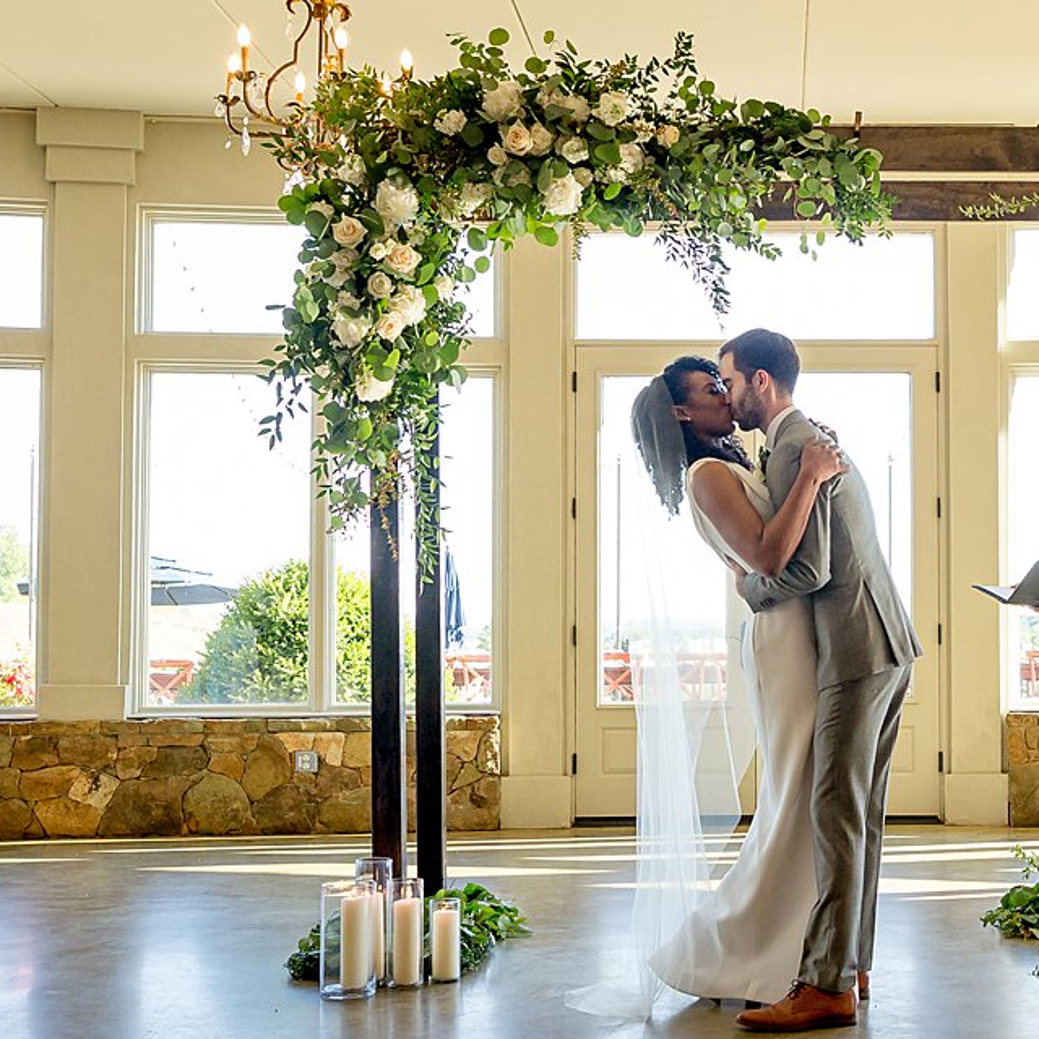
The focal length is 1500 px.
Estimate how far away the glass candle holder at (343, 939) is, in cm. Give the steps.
Edges: (348, 880), (346, 998)
Actual size: about 30.3 cm
Apparent size = sqrt((348 - 346)^2 + (998 - 880)^2) = 118 px
Distance from the camera = focal length * actual size / apparent size = 1500 * 30.3 / 118 = 385.2 cm
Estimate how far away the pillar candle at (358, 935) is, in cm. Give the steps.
Edges: (358, 889), (356, 993)
Actual size: about 26.5 cm
Apparent size = sqrt((358 - 356)^2 + (993 - 889)^2) = 104 px
Distance from the camera = focal length * actual size / apparent size = 1500 * 26.5 / 104 = 382.2 cm
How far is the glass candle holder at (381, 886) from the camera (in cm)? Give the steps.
Edges: (378, 856), (378, 984)
Actual size: about 33.8 cm
Apparent size = 984 - 856 = 128 px
Distance from the camera = focal length * actual size / apparent size = 1500 * 33.8 / 128 = 396.1 cm
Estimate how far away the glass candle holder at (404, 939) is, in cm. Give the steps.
Edges: (406, 877), (405, 987)
Actual size: about 29.0 cm
Apparent size = sqrt((406 - 405)^2 + (987 - 877)^2) = 110 px
Distance from the camera = focal length * actual size / apparent size = 1500 * 29.0 / 110 = 395.5 cm
